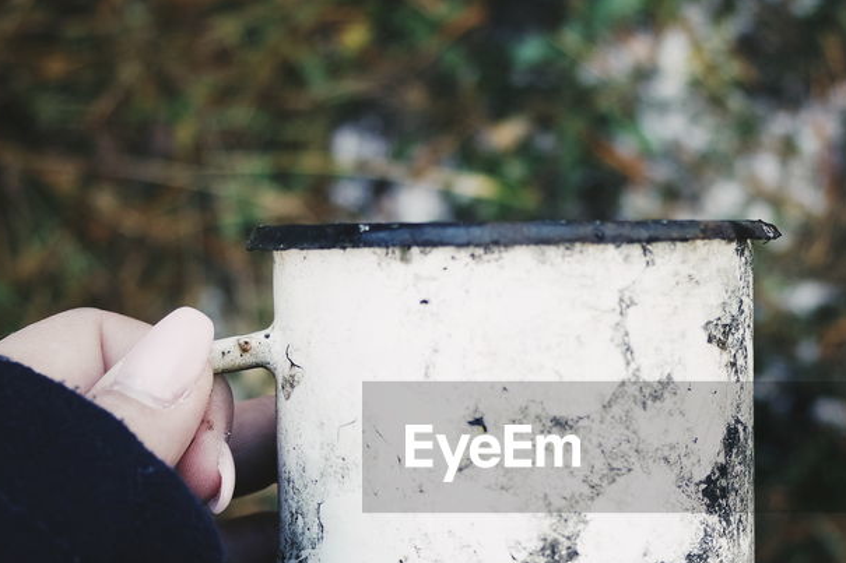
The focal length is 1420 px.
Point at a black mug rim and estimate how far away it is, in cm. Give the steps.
Location: (504, 234)
Edges: (246, 240), (776, 227)
Apparent size = sqrt((776 - 246)^2 + (240 - 227)^2) = 530 px
Actual size: about 8.2 cm
Depth = focal length * actual size / apparent size = 1420 * 8.2 / 530 = 22.0 cm
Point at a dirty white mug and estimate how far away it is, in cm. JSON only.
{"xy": [490, 527], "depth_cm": 22.7}
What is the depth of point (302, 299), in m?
0.230
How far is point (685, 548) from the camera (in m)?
0.237
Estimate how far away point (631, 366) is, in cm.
22.6
